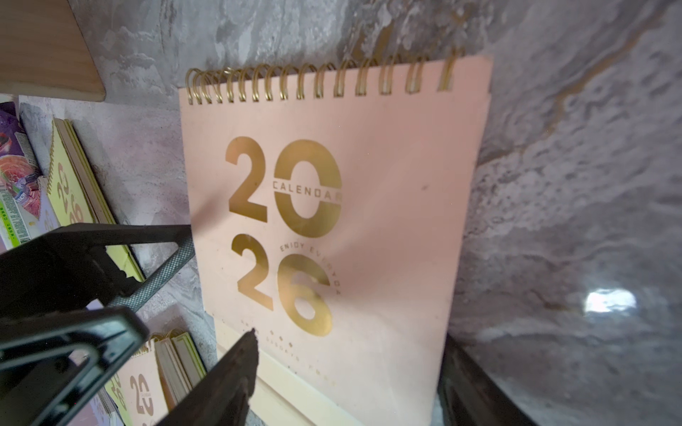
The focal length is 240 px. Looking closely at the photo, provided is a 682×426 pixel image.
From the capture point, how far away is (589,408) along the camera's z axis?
75mm

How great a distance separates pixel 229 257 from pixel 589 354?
15.6cm

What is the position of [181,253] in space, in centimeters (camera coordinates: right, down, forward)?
(-10.6, 2.8, 15.9)

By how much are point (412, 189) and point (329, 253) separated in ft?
0.139

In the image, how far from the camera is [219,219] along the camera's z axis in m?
0.137

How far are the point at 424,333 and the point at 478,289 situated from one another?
0.024m

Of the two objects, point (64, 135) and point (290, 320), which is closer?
point (290, 320)

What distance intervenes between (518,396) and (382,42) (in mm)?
127

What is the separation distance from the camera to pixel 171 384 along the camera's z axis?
0.645ft

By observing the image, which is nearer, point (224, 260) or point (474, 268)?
point (474, 268)

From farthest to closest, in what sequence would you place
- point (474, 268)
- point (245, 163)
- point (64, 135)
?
point (64, 135) → point (245, 163) → point (474, 268)

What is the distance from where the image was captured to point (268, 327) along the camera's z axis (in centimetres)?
13.3

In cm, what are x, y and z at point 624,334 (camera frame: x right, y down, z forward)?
(8.0, 3.3, 6.7)

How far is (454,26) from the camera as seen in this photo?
7.4 cm

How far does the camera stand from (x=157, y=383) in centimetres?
19.7

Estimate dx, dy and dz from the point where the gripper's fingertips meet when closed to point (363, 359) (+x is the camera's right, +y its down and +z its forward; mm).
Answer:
(9, 10, 7)

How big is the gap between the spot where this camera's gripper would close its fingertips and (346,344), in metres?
0.012

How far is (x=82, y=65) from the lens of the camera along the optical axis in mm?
203

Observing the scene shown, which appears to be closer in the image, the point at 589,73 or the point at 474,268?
the point at 589,73

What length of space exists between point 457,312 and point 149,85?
234mm

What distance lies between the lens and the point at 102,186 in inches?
10.70

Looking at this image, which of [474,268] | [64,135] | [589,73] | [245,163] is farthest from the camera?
[64,135]

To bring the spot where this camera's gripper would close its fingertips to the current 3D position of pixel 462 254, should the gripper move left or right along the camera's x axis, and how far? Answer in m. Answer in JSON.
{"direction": "right", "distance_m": 0.043}

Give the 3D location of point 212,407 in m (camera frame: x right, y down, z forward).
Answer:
(-0.036, 0.052, 0.067)

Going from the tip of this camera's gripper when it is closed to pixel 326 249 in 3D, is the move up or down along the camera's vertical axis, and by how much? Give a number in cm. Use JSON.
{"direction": "up", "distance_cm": 3.5}

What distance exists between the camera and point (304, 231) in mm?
105

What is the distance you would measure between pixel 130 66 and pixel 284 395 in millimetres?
247
